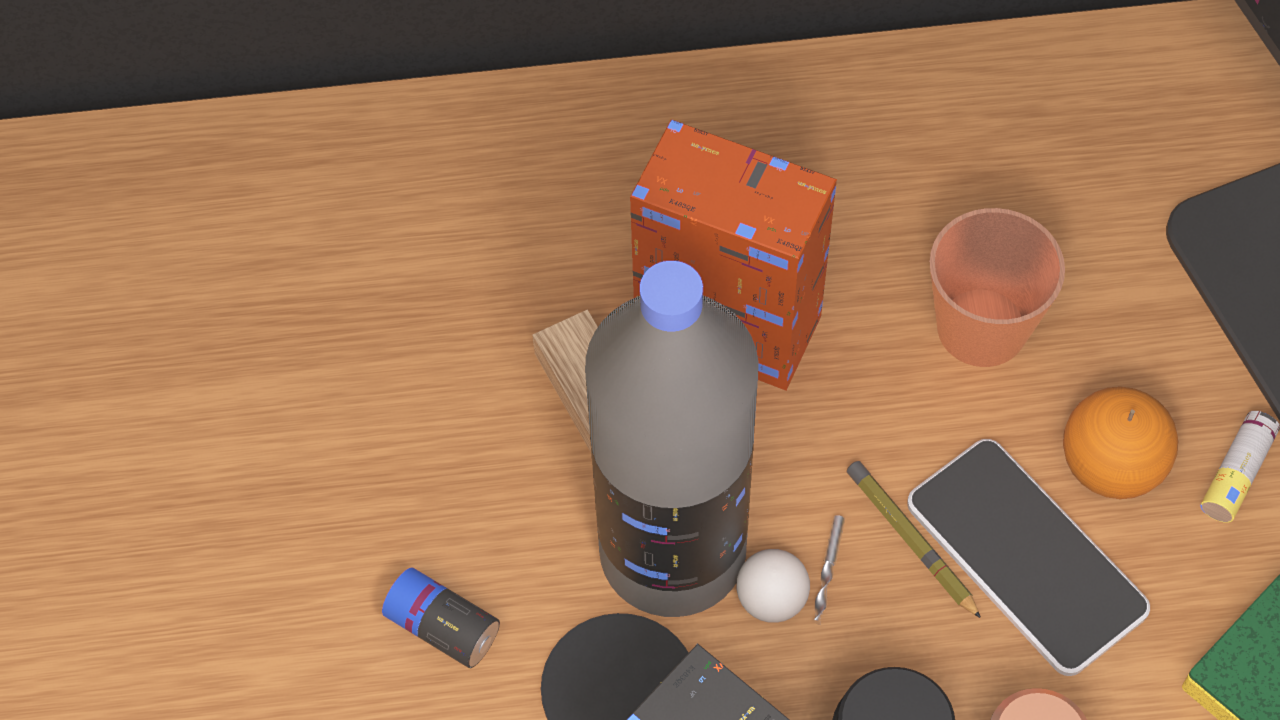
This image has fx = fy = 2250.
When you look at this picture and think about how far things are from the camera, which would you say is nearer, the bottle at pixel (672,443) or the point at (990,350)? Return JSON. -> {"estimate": "bottle at pixel (672,443)"}
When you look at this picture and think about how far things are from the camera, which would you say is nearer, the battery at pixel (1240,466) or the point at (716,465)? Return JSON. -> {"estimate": "point at (716,465)"}
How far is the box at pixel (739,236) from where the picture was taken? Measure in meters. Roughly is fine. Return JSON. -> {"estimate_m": 1.3}
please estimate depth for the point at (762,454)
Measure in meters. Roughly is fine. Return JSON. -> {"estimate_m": 1.4}
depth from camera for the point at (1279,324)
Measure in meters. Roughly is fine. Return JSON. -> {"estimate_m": 1.4}
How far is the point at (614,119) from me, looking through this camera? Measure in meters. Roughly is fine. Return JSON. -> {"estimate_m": 1.5}
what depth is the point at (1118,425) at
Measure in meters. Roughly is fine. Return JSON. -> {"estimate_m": 1.3}
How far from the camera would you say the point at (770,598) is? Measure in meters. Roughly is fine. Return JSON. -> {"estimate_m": 1.3}
